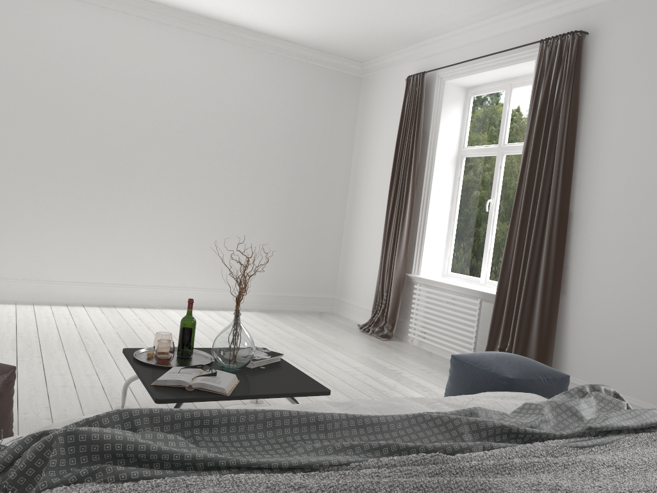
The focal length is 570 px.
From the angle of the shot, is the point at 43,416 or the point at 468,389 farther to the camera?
the point at 468,389

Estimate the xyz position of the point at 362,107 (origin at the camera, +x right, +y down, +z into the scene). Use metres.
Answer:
(0.41, -1.67, 6.84)

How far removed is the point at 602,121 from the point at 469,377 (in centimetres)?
209

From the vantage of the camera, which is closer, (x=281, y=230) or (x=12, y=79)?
(x=12, y=79)

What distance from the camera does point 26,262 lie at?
535 cm

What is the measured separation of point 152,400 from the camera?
10.3 ft

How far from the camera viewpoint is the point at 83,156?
5.50 metres

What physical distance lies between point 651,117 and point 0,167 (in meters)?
5.30

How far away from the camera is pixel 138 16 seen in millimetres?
5623

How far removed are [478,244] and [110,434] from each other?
473 centimetres

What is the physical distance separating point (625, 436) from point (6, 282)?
529 cm

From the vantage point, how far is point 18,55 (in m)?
5.16

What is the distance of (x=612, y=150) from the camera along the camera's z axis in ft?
12.9

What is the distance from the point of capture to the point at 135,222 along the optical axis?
19.0 ft

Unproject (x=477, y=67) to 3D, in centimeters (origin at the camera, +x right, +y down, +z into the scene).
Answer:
(136, -163, 518)

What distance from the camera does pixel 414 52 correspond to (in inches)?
236

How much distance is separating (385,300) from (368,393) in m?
2.16

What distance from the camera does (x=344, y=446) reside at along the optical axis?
136 centimetres

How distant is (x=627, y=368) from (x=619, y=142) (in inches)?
59.6

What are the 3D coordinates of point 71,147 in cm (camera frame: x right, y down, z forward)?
(-246, -95, 545)

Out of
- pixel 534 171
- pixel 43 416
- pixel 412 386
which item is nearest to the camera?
pixel 43 416

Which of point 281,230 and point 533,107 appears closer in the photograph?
point 533,107

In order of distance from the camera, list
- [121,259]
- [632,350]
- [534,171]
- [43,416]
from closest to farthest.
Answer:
[43,416] → [632,350] → [534,171] → [121,259]
